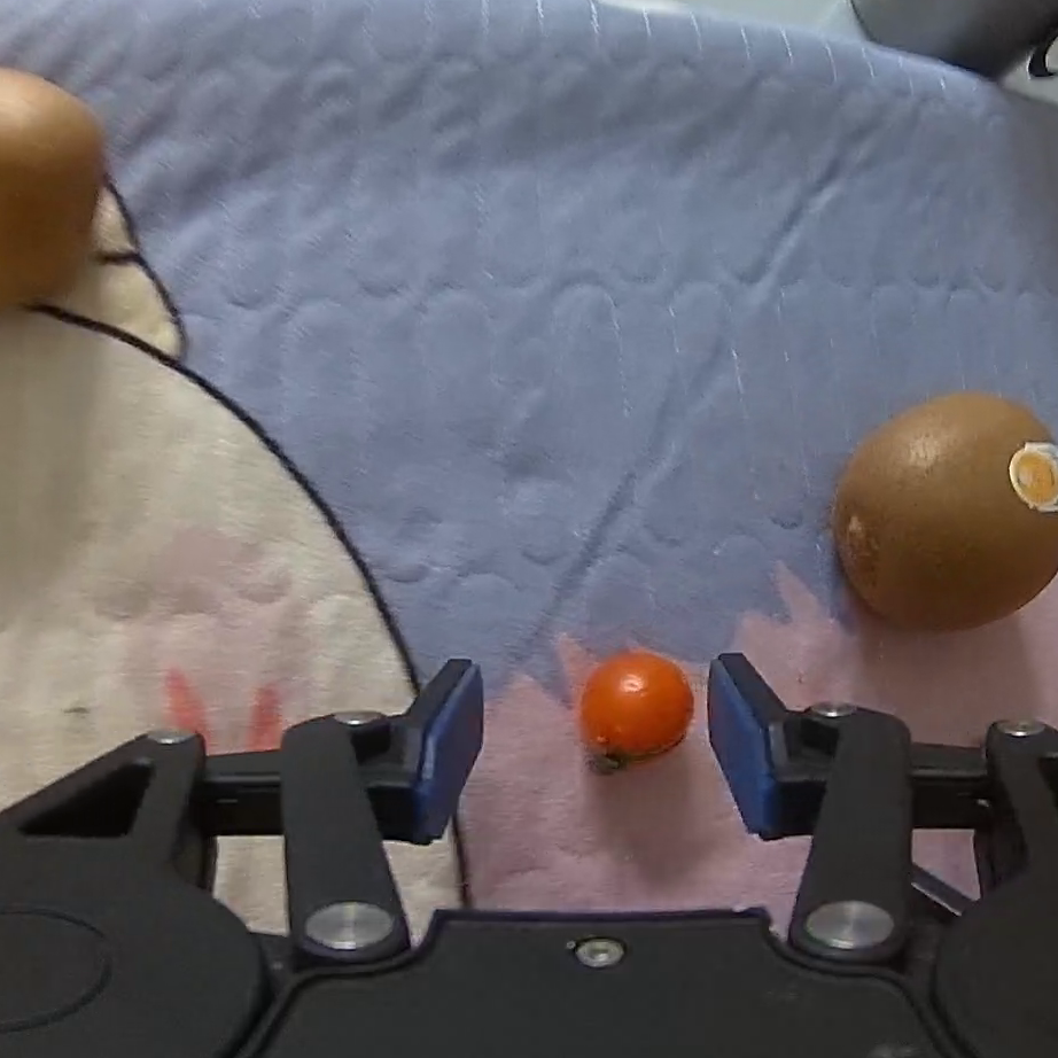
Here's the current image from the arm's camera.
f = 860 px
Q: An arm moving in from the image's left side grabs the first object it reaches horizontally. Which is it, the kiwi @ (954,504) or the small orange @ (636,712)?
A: The small orange.
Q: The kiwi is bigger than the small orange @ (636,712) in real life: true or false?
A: True.
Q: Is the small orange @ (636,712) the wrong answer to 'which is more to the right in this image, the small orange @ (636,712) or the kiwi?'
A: Yes.
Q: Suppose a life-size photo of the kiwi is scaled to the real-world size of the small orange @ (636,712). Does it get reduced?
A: Yes.
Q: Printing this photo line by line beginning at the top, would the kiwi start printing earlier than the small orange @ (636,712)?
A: Yes.
